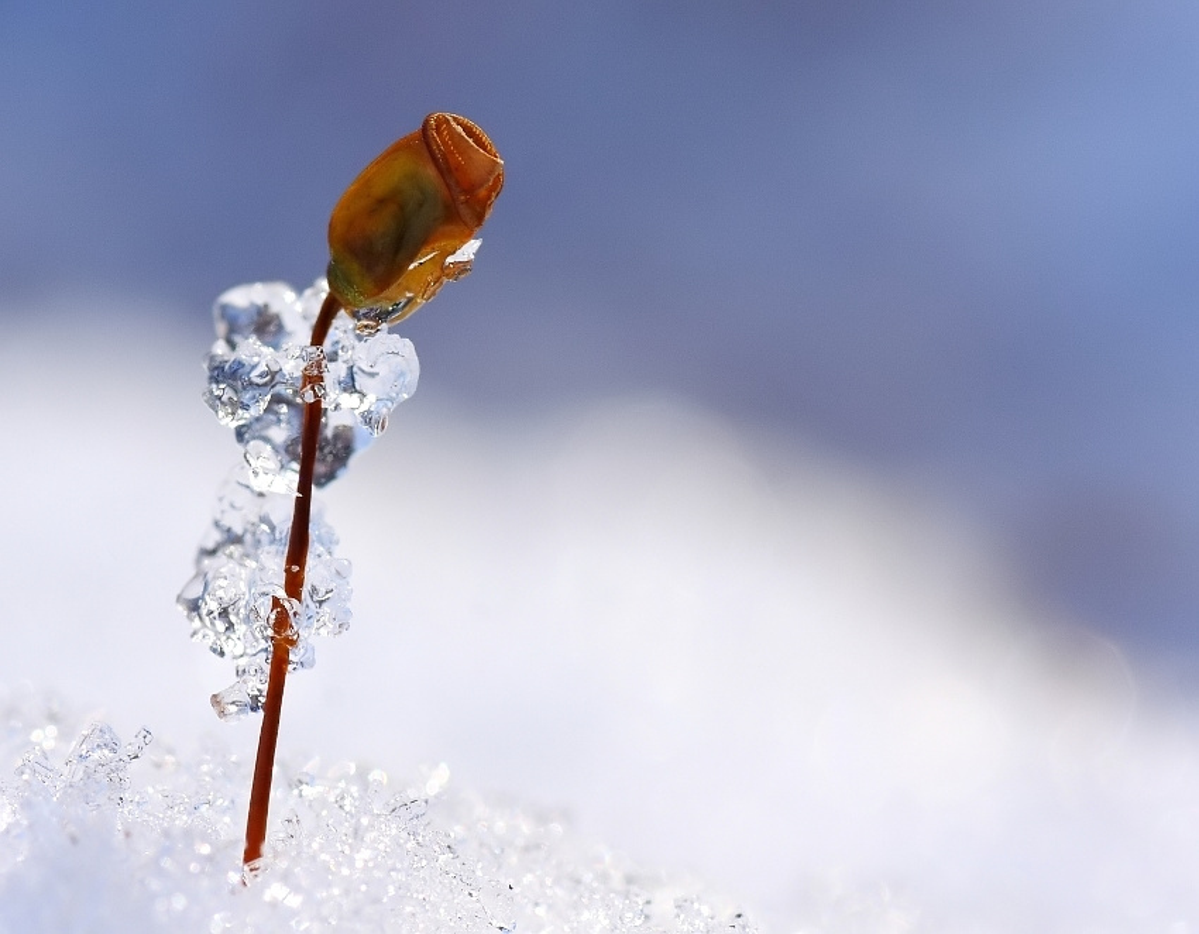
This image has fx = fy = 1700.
Could you estimate how far the orange seed capsule is from the camera?
=> 2.7 centimetres
The orange seed capsule located at x=412, y=217 and the moss sporophyte located at x=320, y=412: distance?
=> 0.4 centimetres
